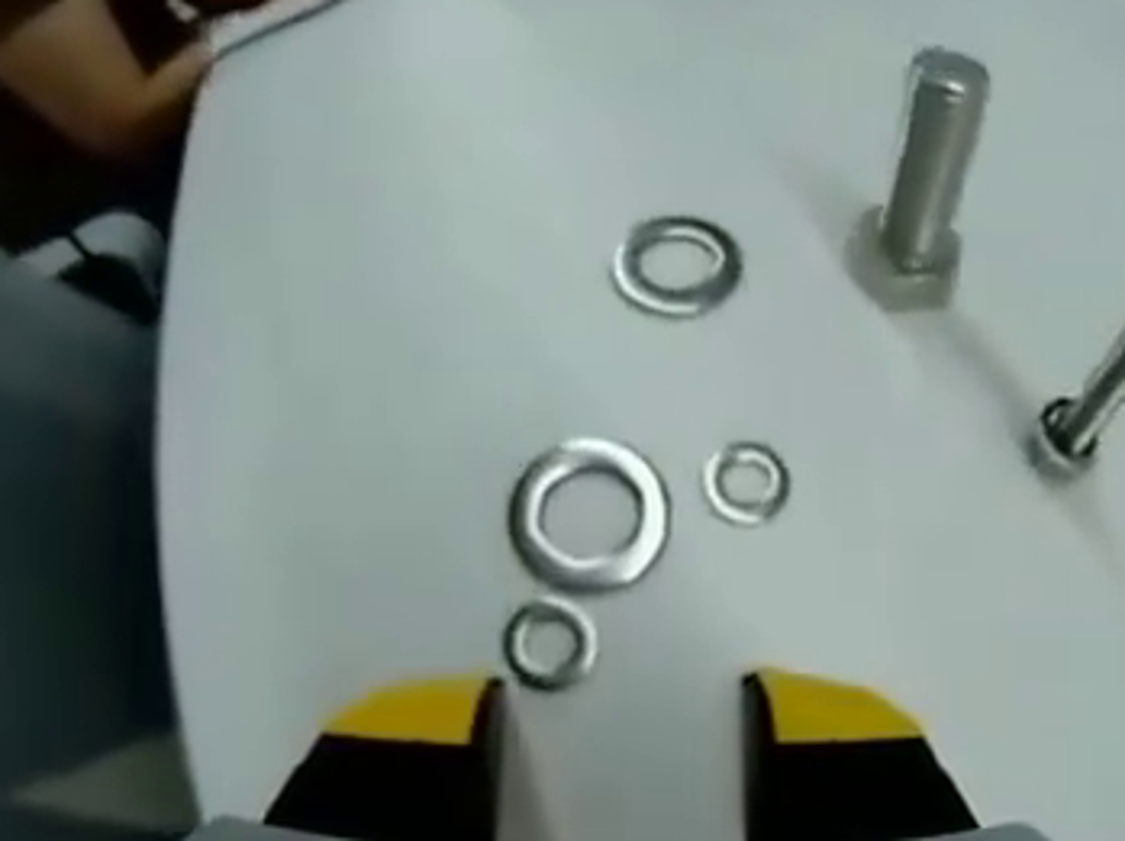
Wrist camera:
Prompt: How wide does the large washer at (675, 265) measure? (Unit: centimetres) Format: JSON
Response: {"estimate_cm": 3.6}

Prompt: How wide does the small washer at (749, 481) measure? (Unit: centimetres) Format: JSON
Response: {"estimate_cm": 1.9}

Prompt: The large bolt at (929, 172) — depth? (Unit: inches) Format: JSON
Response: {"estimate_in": 5.6}

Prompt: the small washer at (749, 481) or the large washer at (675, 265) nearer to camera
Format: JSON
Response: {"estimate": "small washer"}

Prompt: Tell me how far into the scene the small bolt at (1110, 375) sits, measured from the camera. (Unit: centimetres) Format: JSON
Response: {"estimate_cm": 11.3}

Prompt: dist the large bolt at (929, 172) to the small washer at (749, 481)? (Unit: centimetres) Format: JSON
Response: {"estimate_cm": 8.4}

